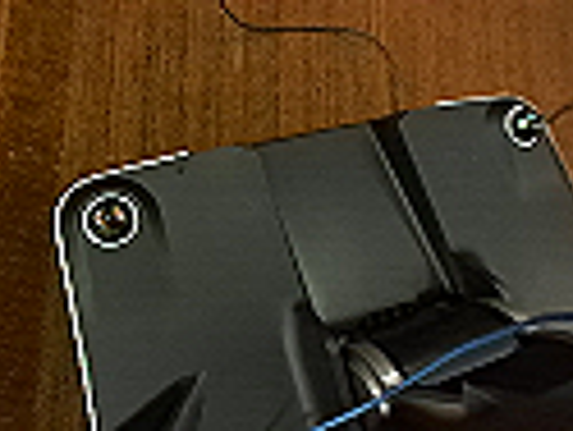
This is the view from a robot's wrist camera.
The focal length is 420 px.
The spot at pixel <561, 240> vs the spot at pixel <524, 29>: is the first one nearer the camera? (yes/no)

Yes.

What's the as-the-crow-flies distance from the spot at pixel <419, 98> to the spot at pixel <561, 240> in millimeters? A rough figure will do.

448 millimetres.

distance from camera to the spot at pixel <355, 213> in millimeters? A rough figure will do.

517 millimetres.

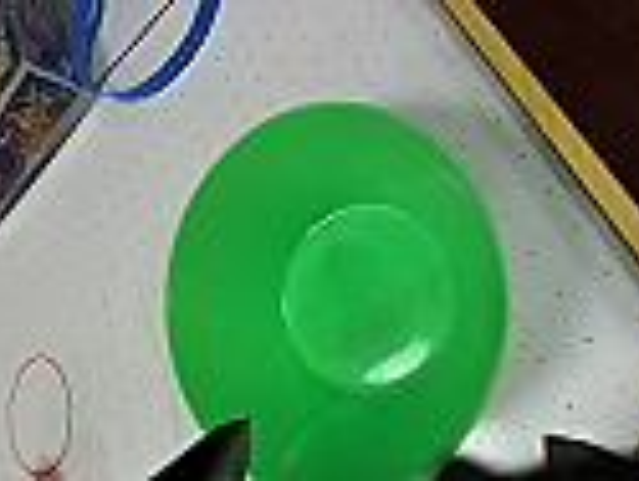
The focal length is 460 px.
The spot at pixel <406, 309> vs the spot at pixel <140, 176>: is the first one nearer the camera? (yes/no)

Yes.

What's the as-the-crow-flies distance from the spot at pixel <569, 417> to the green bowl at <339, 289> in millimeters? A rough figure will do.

142 millimetres.

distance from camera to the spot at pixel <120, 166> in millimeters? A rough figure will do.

457 millimetres.

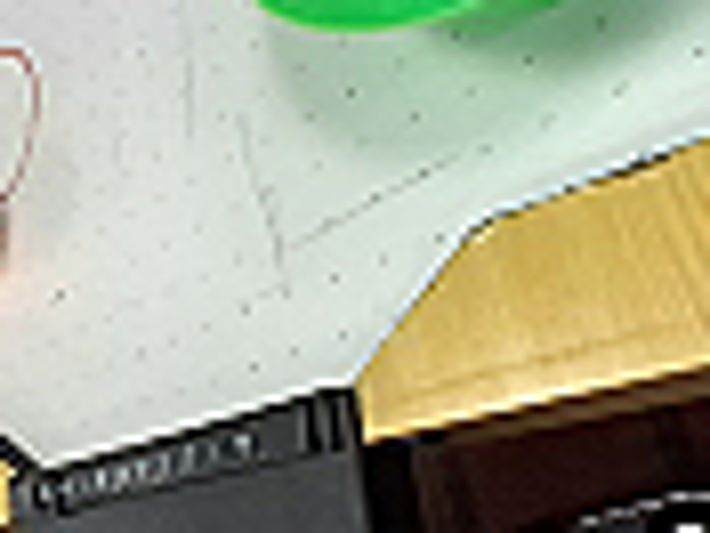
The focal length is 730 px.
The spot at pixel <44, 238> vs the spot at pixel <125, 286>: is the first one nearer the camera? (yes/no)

No.

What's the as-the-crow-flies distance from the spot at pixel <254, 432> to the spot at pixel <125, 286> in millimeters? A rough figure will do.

145 millimetres.

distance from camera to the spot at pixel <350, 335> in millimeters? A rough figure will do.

288 millimetres.

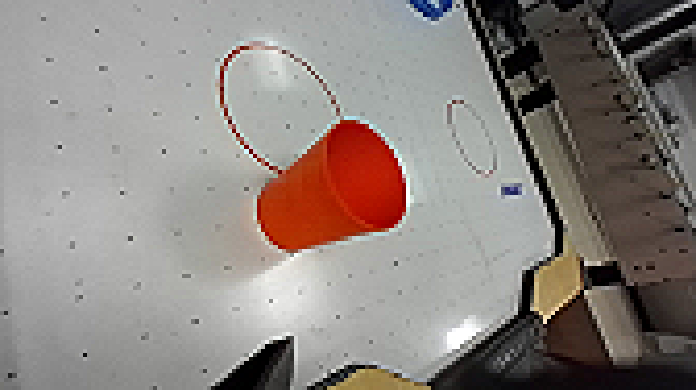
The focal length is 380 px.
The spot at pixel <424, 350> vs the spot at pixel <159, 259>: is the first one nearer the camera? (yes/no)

No.

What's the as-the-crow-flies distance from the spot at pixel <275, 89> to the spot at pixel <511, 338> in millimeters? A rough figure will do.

333 millimetres.

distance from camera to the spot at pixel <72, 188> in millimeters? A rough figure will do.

191 millimetres.

